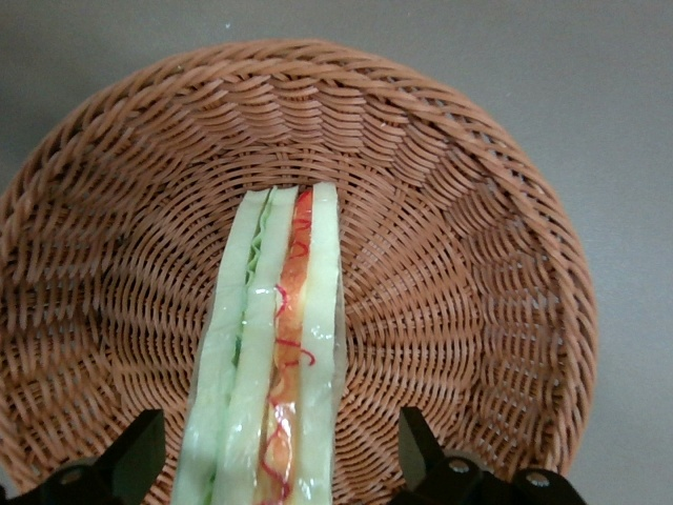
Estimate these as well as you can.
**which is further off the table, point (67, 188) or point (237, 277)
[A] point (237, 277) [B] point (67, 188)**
A

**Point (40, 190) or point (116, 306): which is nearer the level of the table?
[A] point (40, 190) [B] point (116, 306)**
B

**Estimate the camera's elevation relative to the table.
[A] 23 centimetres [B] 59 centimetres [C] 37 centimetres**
A

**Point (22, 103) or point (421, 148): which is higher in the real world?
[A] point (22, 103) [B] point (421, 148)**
B

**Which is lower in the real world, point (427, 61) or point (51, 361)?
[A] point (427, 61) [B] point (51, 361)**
A

